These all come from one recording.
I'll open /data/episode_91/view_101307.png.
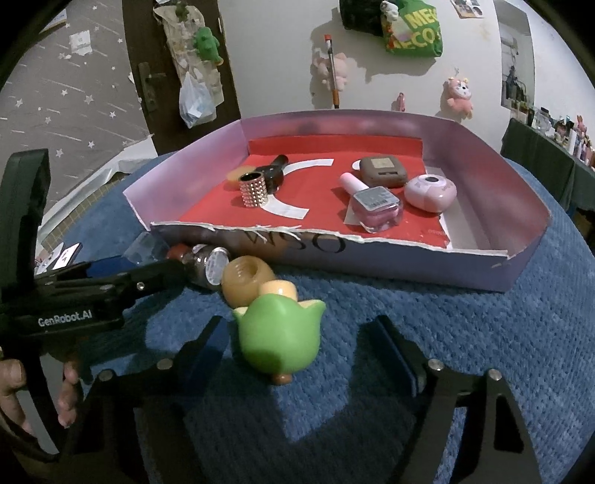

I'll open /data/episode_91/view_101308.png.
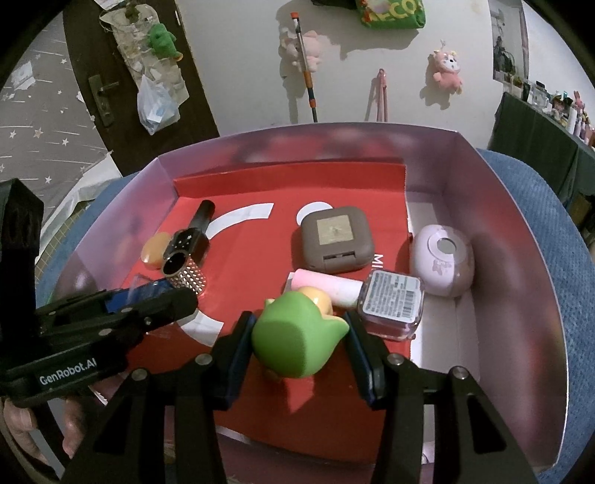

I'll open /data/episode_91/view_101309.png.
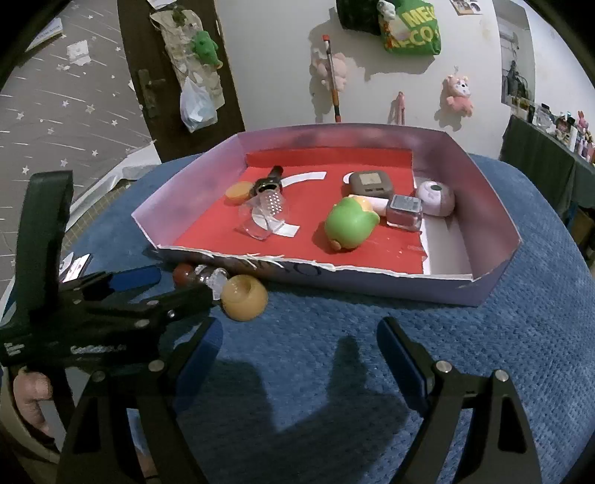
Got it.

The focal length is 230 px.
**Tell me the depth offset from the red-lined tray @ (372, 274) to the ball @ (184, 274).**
5.0 cm.

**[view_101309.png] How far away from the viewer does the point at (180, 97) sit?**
80.9 cm.

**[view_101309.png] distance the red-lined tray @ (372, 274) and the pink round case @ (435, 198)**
13.5 cm.

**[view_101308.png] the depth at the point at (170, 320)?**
11.3 cm.

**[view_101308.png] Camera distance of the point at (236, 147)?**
19.3 cm.

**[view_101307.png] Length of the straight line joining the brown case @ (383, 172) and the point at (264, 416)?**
22.4 cm.

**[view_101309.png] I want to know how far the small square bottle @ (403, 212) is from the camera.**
18.7 cm.

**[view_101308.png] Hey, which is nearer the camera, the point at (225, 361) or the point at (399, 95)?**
The point at (225, 361).

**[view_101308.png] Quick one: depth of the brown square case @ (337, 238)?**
14.6 cm.

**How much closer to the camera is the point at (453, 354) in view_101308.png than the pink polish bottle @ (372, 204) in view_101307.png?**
6.0 cm.

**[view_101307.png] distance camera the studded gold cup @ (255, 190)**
20.8 cm.

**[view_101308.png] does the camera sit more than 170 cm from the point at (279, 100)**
No.

